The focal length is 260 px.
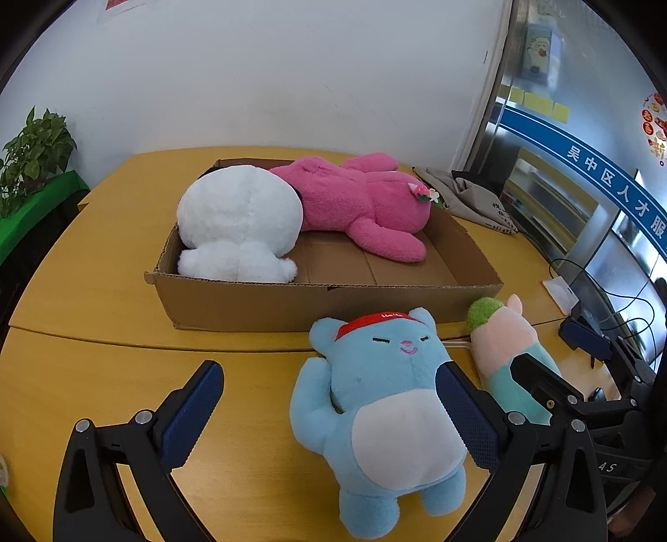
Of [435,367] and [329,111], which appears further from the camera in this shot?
[329,111]

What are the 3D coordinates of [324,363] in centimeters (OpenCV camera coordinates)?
(-0.5, 6.6, 21.9)

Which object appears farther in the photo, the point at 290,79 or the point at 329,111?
the point at 329,111

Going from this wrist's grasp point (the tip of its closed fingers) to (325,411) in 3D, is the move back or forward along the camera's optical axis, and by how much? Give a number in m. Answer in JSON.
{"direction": "forward", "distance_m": 0.060}

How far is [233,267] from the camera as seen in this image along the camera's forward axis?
255mm

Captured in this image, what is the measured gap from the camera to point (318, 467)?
192mm

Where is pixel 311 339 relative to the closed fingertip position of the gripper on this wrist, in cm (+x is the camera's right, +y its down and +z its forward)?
(-1.9, 1.8, 12.8)

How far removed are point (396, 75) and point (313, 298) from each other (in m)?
0.893

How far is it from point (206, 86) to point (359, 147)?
23.75 inches

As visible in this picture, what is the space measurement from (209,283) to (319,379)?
128mm

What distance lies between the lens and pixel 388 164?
469mm

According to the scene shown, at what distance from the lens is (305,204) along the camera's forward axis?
37.1 centimetres

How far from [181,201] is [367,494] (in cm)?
34.5

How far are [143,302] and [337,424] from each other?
11.11 inches

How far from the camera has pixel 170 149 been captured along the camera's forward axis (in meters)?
0.702

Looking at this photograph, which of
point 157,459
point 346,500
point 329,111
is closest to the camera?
point 157,459

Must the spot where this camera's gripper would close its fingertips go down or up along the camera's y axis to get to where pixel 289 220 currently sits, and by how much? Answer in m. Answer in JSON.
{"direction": "up", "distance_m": 0.113}

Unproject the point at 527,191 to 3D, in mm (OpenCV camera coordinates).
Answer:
(756, -371, 717)

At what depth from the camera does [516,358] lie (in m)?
0.120

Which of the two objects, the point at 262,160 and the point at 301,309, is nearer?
the point at 301,309

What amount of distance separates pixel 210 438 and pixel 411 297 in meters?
0.256

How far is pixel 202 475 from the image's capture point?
0.530 ft

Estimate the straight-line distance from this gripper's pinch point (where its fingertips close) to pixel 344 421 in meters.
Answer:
0.079

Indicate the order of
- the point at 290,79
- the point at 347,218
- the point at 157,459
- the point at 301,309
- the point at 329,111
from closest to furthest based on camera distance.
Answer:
the point at 157,459 < the point at 301,309 < the point at 347,218 < the point at 290,79 < the point at 329,111

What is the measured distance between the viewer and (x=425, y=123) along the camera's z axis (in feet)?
2.626

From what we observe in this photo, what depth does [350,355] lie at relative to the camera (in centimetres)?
20.2

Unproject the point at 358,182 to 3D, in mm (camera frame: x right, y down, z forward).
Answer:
(47, -176, 401)
